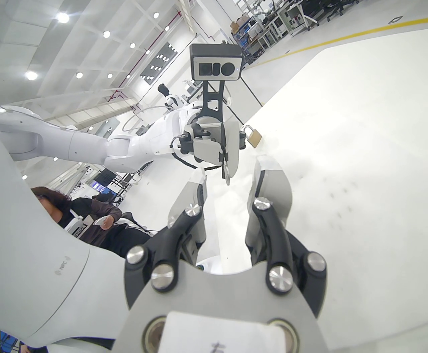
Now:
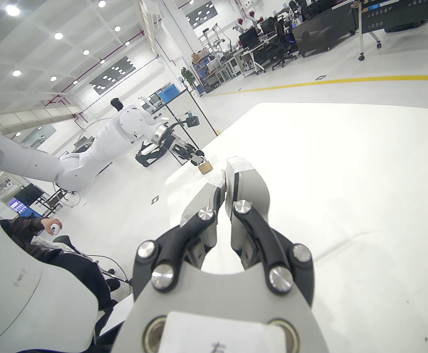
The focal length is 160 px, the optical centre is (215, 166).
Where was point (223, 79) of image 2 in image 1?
[267, 45]
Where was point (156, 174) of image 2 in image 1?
hidden
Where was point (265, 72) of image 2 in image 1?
[318, 25]
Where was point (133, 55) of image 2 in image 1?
[174, 40]
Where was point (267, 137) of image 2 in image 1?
[347, 88]
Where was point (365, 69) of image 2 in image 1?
out of view
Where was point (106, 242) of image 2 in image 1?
[162, 219]
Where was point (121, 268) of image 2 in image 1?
hidden
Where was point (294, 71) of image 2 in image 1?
[358, 16]
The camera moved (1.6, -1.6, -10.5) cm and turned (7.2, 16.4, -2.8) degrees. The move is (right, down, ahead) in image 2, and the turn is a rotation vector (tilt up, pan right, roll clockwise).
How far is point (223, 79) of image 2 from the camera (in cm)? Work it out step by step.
In image 1: (267, 45)
Lens distortion: too large to triangulate
Depth: about 588.5 cm
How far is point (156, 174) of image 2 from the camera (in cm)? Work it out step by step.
In image 1: hidden, so can't triangulate
Depth: about 326.9 cm
